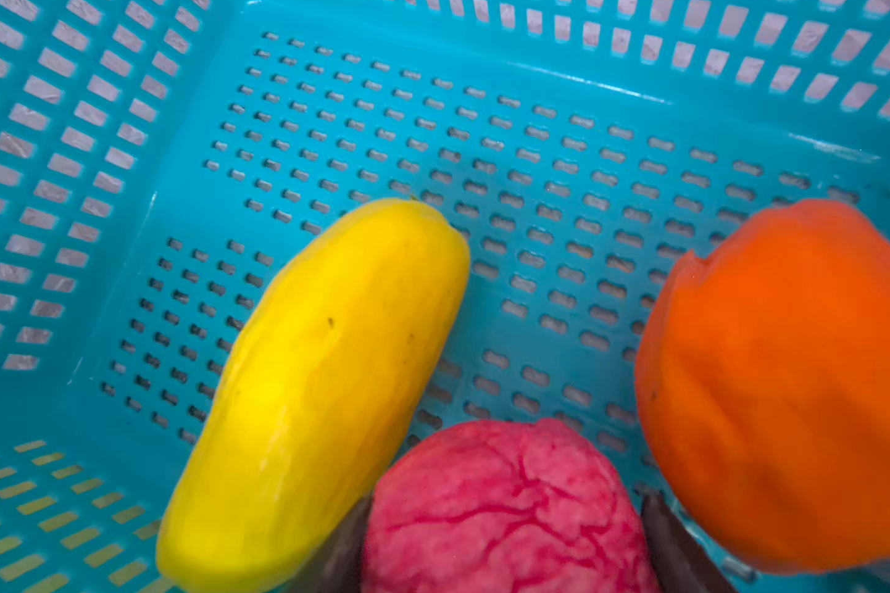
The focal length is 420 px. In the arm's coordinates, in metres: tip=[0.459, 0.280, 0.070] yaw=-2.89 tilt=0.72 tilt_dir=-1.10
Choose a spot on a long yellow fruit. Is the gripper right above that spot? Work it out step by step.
Long yellow fruit: at (334, 355)
Going straight down, the gripper lands at: (500, 519)
Offset right in the picture ≈ -0.042 m
Offset up in the picture ≈ 0.034 m
Picture right, in the arm's axes = (cos(yaw), sin(yaw)) = (cos(-2.89), sin(-2.89)) = (-0.969, -0.249)
Picture up, in the arm's axes = (-sin(yaw), cos(yaw)) = (0.249, -0.969)
Move = offset right × picture right + offset up × picture up = -0.042 × (-0.969, -0.249) + 0.034 × (0.249, -0.969) = (0.049, -0.022) m
Goal = tip + move = (0.459, 0.280) + (0.049, -0.022) = (0.508, 0.258) m
Distance to move = √(0.049² + (-0.022)²) = 0.054 m
Lined up (within 0.02 m)? 0.054 ≥ 0.02, so no
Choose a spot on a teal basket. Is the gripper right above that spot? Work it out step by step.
Teal basket: at (174, 87)
Going straight down, the gripper lands at: (500, 519)
Offset right in the picture ≈ -0.152 m
Offset up in the picture ≈ 0.148 m
Picture right, in the arm's axes = (cos(yaw), sin(yaw)) = (cos(-2.89), sin(-2.89)) = (-0.969, -0.249)
Picture up, in the arm's axes = (-sin(yaw), cos(yaw)) = (0.249, -0.969)
Move = offset right × picture right + offset up × picture up = -0.152 × (-0.969, -0.249) + 0.148 × (0.249, -0.969) = (0.184, -0.106) m
Goal = tip + move = (0.459, 0.280) + (0.184, -0.106) = (0.643, 0.174) m
Distance to move = √(0.184² + (-0.106)²) = 0.212 m
Lined up (within 0.02 m)? 0.212 ≥ 0.02, so no
